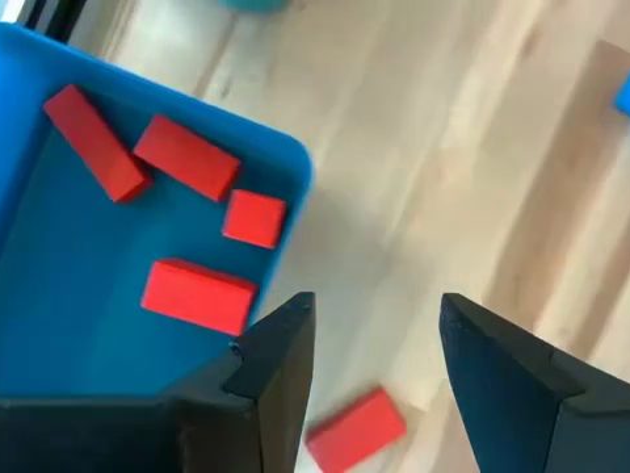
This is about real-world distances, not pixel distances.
need distance the spot at pixel x=541, y=22 to the spot at pixel x=297, y=125
Reply in plain English. Answer: Taking depth into account, the spot at pixel x=541, y=22 and the spot at pixel x=297, y=125 are 17.5 centimetres apart.
Estimate the camera's range to the spot at pixel x=541, y=22. Reply in plain English. Answer: The distance from the camera to the spot at pixel x=541, y=22 comes out to 26.9 centimetres.
Could you check which is nearer to the camera, the spot at pixel x=42, y=263 or the spot at pixel x=192, y=111? Reply in plain English. Answer: Looking at the spot at pixel x=42, y=263 and the spot at pixel x=192, y=111, the camera sits closer to the spot at pixel x=192, y=111.
How far away does the spot at pixel x=271, y=390 sit from the point where this was shot? Reply in plain English. Answer: The spot at pixel x=271, y=390 appears at a camera distance of 6.4 centimetres.
How far does the spot at pixel x=297, y=125 lie from the point of view of this shot? Reply in plain English. Answer: The depth of the spot at pixel x=297, y=125 is 28.0 centimetres.
Depth reading at the spot at pixel x=466, y=157? Reply in plain English. Answer: Measured from the camera, the spot at pixel x=466, y=157 is 27.3 centimetres away.
